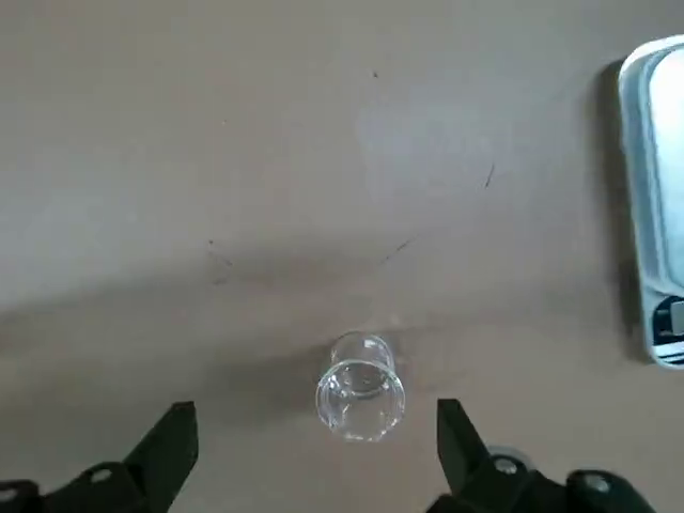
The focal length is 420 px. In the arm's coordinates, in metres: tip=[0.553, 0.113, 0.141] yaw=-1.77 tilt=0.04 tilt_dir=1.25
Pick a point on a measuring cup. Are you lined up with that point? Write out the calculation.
Measuring cup: at (361, 386)
Going straight down, the gripper lands at: (339, 315)
Offset right in the picture ≈ 0.014 m
Offset up in the picture ≈ -0.051 m
Picture right, in the arm's axes = (cos(yaw), sin(yaw)) = (cos(-1.77), sin(-1.77)) = (-0.198, -0.980)
Picture up, in the arm's axes = (-sin(yaw), cos(yaw)) = (0.980, -0.198)
Move = offset right × picture right + offset up × picture up = 0.014 × (-0.198, -0.980) + (-0.051) × (0.980, -0.198) = (-0.053, -0.004) m
Goal = tip + move = (0.553, 0.113) + (-0.053, -0.004) = (0.500, 0.109) m
Distance to move = √((-0.053)² + (-0.004)²) = 0.053 m
Lined up (within 0.02 m)? 0.053 ≥ 0.02, so no
